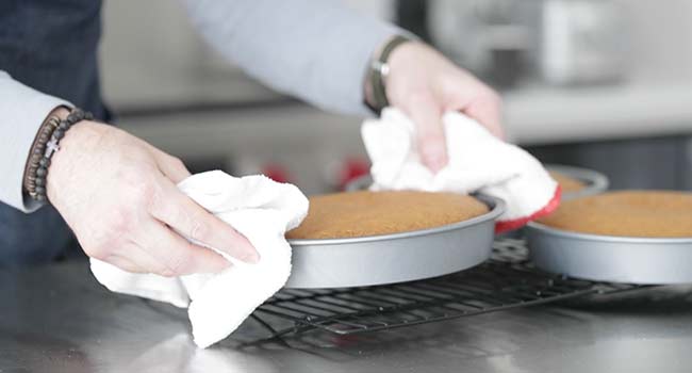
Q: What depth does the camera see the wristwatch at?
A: roughly 185 centimeters
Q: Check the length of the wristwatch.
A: roughly 8 centimeters
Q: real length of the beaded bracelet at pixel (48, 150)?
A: roughly 8 centimeters
